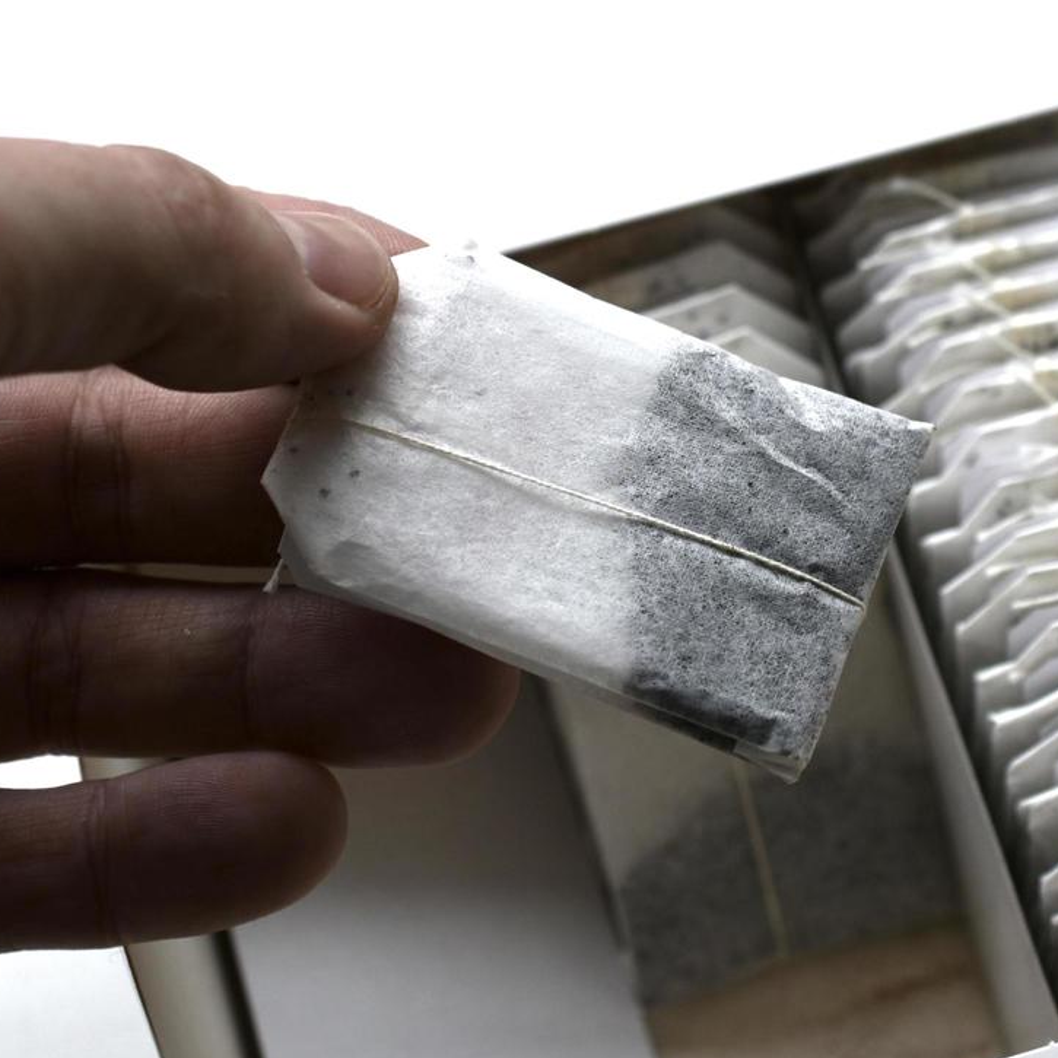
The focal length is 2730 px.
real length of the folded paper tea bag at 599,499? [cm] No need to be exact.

It's 6 centimetres long.

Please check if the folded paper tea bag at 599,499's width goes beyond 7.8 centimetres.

no

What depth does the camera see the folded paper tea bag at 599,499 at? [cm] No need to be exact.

26 centimetres.

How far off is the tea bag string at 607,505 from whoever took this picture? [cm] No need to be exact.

About 26 centimetres.

